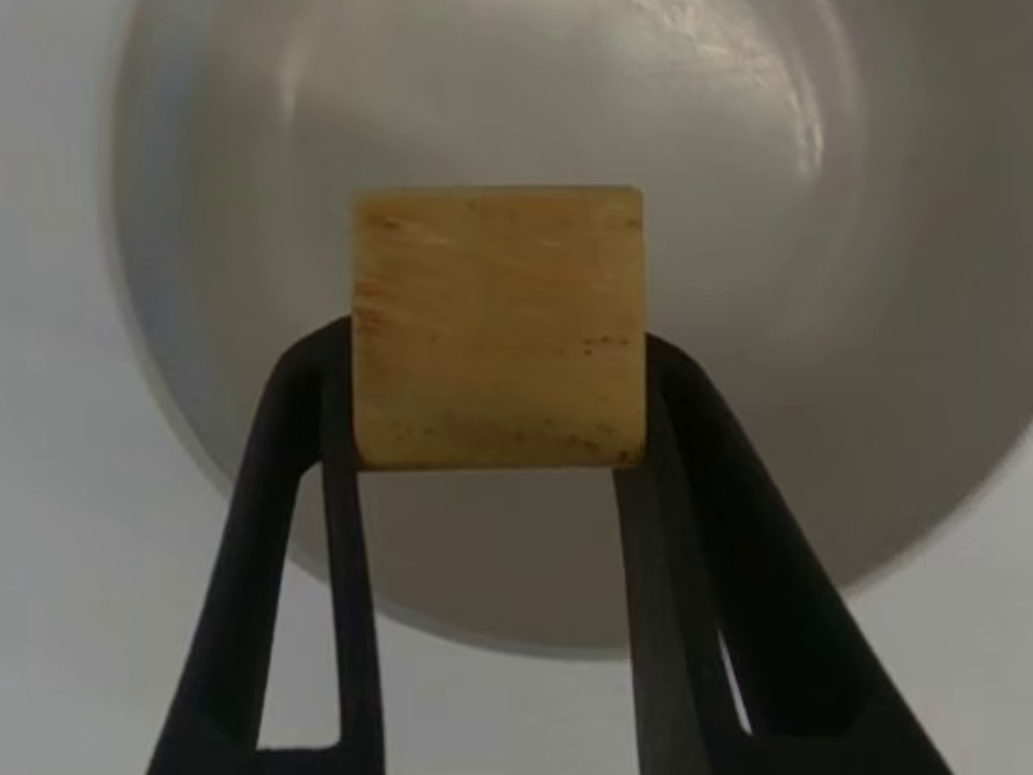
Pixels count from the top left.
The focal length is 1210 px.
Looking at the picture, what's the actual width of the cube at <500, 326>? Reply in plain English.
I'd estimate 27mm.

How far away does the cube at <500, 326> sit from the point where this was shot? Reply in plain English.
About 110mm.

